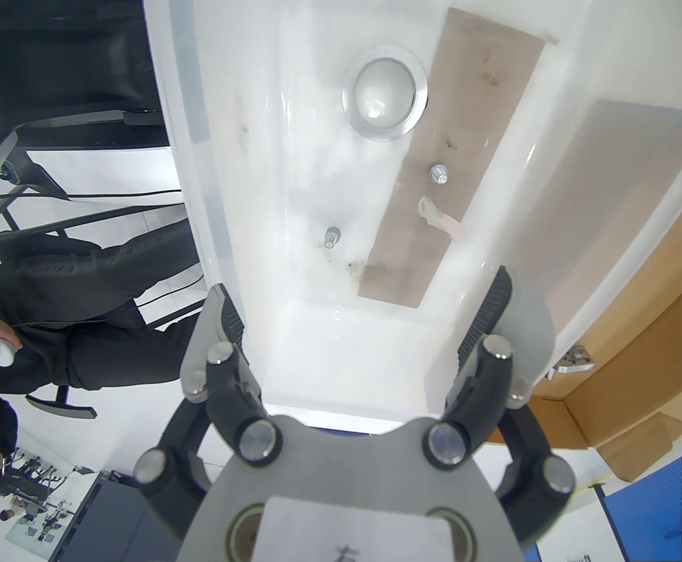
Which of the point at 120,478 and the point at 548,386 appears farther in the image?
the point at 120,478

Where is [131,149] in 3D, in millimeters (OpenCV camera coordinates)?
(-467, -252, 516)

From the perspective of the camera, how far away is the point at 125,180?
0.560m

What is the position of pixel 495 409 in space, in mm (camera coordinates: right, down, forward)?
(40, 38, 68)

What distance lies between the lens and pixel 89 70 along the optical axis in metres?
0.417

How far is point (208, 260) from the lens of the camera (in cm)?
12.1

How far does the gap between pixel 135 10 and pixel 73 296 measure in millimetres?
632

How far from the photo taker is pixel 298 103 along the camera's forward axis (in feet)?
0.537

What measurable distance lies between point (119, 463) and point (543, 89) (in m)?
5.057

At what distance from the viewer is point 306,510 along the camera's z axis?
4.6cm

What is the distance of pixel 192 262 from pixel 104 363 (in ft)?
1.363

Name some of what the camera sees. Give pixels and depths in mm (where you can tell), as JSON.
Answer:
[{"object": "small metal bracket", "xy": [573, 358], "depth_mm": 266}, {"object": "smaller bolt", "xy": [331, 234], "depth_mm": 216}, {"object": "brown cardboard strip", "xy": [480, 97], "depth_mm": 157}, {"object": "round metal ring", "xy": [384, 91]}, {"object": "clear plastic tray", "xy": [297, 341]}, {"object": "flanged bolt", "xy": [438, 172], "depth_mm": 178}]

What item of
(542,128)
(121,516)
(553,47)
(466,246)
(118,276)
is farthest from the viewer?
(121,516)

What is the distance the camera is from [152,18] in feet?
0.232

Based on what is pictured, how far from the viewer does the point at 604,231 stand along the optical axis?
12.6 centimetres

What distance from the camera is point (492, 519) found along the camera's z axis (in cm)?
4.6

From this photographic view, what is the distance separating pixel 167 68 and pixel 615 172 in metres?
0.209

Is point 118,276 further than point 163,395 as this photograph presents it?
No
